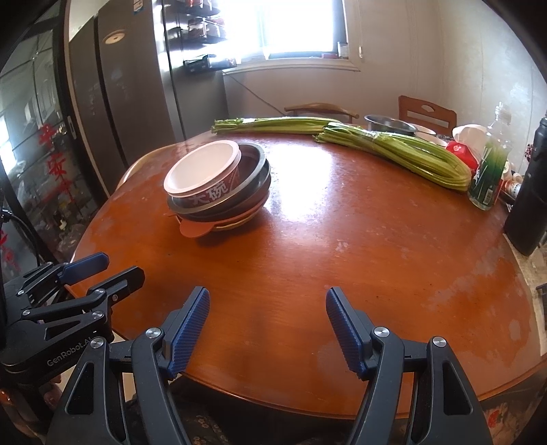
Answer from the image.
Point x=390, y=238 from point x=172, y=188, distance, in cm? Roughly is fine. 29 cm
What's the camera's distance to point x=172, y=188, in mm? 243 mm
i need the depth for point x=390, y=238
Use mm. 242 mm
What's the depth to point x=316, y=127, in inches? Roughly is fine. 21 in
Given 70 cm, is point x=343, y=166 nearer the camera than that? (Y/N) Y
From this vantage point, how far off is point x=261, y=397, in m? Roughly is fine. 0.13 m
